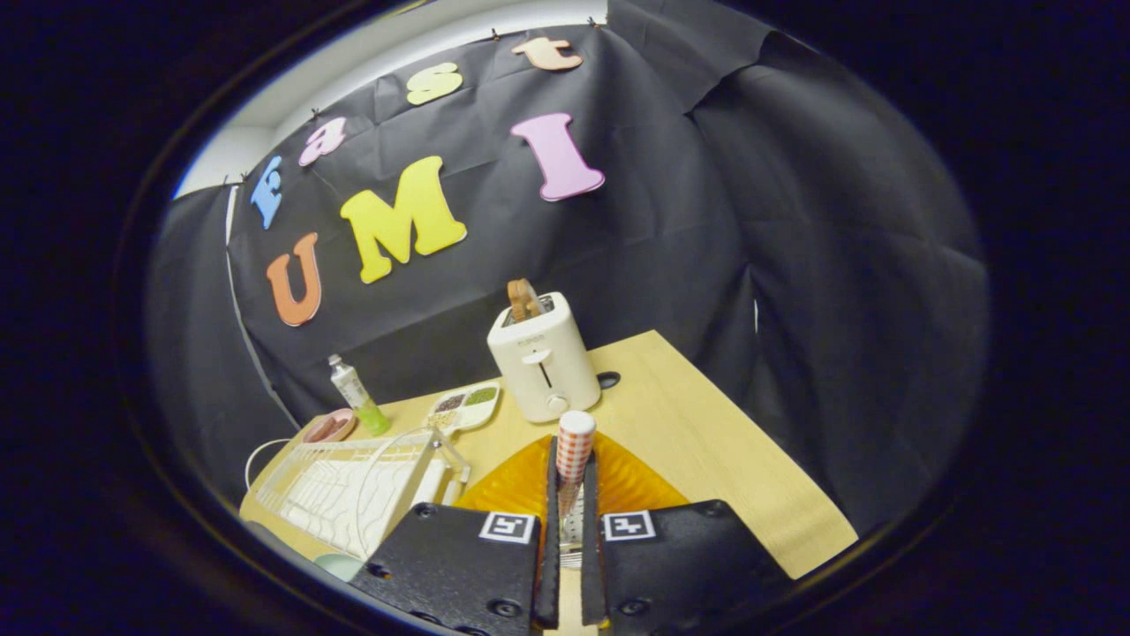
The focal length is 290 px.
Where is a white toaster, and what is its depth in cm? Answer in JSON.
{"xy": [535, 345], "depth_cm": 36.5}
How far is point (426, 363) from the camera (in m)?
0.699
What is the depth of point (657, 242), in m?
0.689
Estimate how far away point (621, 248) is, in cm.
68.7
